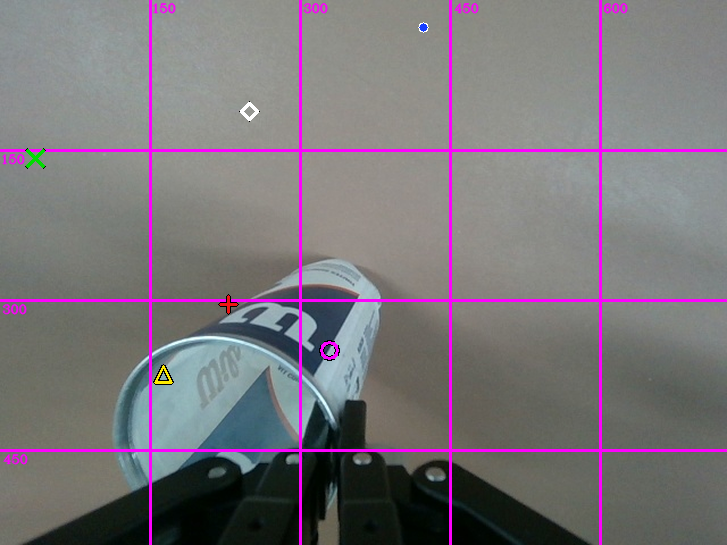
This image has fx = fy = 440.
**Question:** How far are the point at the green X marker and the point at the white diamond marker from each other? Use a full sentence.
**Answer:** The point at the green X marker and the point at the white diamond marker are 172 mm apart.

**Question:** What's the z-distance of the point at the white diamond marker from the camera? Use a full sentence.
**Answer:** Along the camera's viewing axis, the point at the white diamond marker is 327 mm out.

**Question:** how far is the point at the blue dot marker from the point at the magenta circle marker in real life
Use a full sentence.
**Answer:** The distance from the point at the magenta circle marker to the point at the blue dot marker is 258 mm.

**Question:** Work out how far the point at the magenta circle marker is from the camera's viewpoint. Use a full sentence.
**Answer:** The camera sees the point at the magenta circle marker at a depth of 166 mm.

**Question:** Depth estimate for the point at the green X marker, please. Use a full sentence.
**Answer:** Measured from the camera, the point at the green X marker is 338 mm away.

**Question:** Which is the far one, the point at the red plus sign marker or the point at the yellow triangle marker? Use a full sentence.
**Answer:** Of the point at the red plus sign marker and the point at the yellow triangle marker, the more distant from the viewpoint is the point at the red plus sign marker.

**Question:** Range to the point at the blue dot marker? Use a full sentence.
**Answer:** The camera sees the point at the blue dot marker at a depth of 312 mm.

